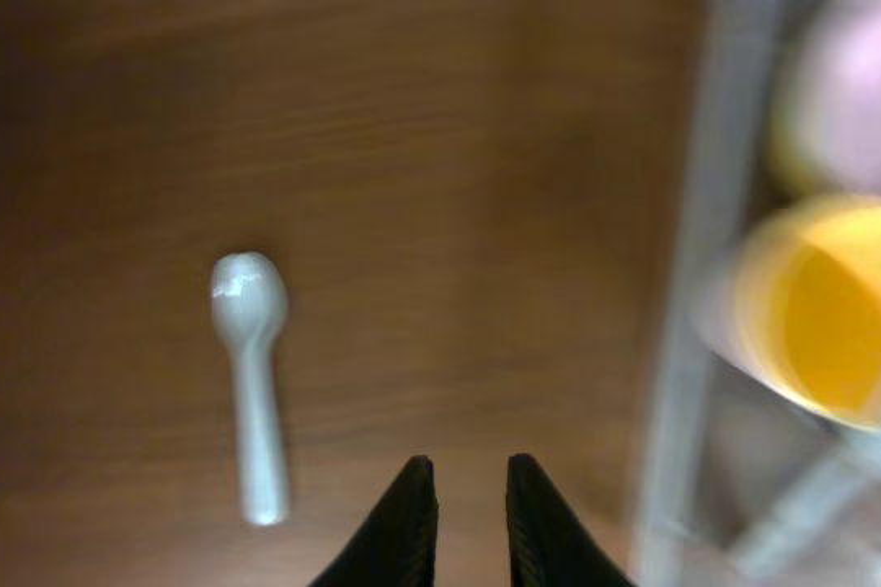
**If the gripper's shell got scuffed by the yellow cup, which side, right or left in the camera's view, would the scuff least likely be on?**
left

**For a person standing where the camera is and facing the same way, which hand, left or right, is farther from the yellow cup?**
left

